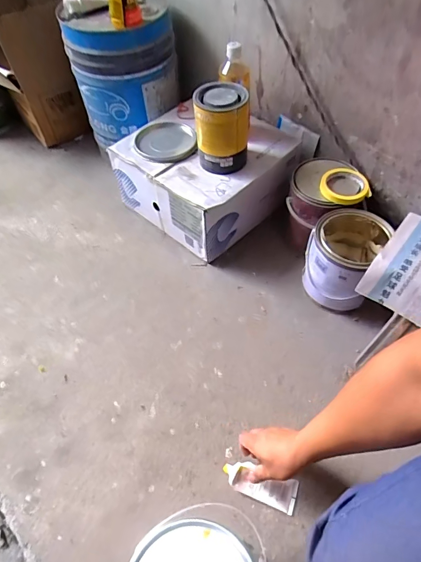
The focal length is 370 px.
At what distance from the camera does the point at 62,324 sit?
82.5 cm

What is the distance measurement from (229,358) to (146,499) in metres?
0.29

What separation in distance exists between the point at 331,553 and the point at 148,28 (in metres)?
1.02

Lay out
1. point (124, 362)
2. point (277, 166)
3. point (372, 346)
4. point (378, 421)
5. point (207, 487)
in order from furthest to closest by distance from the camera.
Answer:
point (277, 166) > point (124, 362) > point (372, 346) > point (207, 487) > point (378, 421)

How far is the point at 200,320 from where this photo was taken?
807 mm

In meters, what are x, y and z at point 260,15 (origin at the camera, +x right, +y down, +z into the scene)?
(0.111, -0.569, 0.858)

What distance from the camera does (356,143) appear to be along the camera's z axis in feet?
2.75

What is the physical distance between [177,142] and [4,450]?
740mm

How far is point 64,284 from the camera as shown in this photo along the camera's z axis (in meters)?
0.89

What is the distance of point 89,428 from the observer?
2.211ft

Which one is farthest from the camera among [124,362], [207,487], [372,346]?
[124,362]

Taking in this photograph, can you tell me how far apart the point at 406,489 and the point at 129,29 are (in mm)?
990

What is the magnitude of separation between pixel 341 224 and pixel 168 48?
2.013ft

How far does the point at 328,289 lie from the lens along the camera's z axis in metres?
0.76

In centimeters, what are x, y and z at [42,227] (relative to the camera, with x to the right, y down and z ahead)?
(-44.0, -13.5, 101.4)

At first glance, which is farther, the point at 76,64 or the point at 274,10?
the point at 76,64

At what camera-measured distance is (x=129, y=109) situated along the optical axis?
101.5cm

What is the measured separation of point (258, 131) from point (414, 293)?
0.58 m

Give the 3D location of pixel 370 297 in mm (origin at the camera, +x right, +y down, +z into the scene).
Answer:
(252, 27, 580)

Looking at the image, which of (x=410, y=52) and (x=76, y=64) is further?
(x=76, y=64)

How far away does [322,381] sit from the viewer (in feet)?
2.30

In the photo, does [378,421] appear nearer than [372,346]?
Yes

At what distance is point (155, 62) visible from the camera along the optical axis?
968 mm
